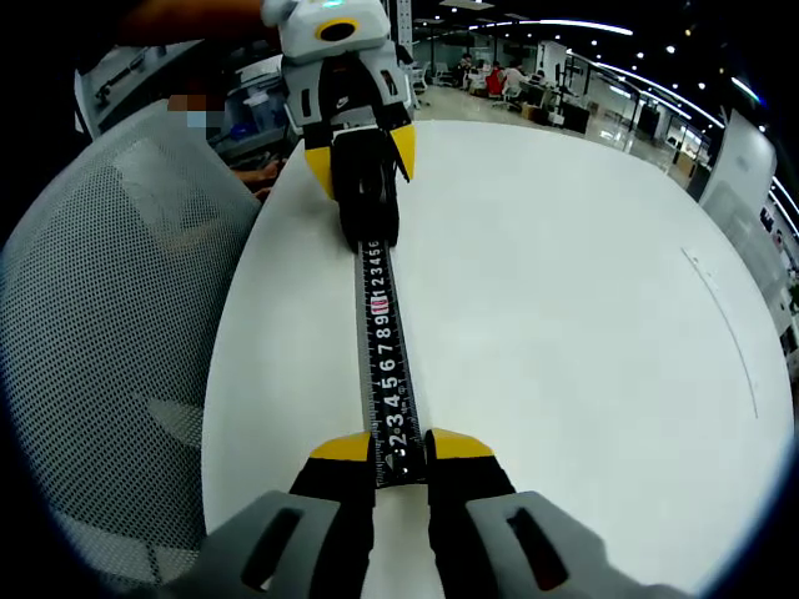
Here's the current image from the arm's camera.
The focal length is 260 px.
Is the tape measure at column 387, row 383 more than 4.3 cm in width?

no

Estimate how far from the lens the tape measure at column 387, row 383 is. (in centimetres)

approximately 12.7 cm

